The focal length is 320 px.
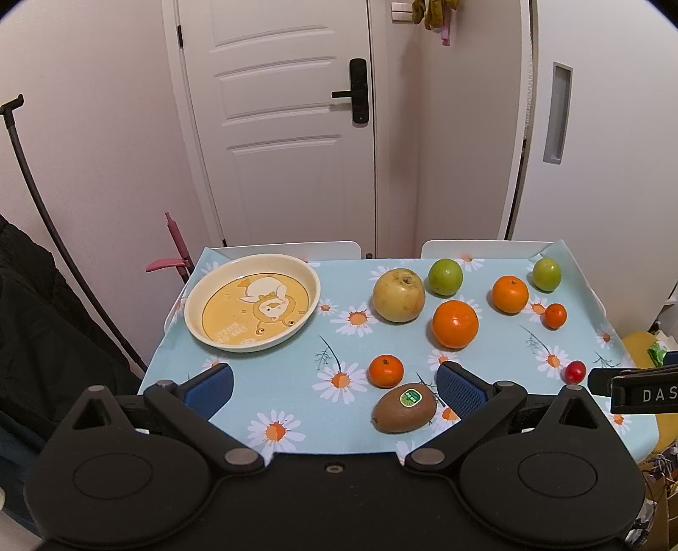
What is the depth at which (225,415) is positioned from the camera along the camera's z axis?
32.6 cm

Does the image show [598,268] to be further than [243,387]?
Yes

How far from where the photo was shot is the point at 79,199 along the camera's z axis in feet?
2.024

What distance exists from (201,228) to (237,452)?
1521 millimetres

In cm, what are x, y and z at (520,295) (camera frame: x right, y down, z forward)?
(26.4, 0.3, 39.6)

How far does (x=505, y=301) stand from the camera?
403mm

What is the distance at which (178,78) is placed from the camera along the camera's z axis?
97.4 cm

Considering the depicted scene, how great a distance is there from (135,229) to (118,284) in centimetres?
20.6

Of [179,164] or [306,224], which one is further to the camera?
[306,224]

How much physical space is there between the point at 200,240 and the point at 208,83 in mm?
737

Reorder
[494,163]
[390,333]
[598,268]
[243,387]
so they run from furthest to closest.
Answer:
[598,268]
[494,163]
[390,333]
[243,387]

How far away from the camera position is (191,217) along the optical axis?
1303 mm

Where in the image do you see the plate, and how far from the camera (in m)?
[199, 322], 0.423 m

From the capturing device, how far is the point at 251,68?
38.94 inches

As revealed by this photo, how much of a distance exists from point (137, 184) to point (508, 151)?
1.089m

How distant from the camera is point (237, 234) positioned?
150.4 cm

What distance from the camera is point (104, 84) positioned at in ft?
1.974

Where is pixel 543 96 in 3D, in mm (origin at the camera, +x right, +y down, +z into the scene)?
(360, -341, 378)
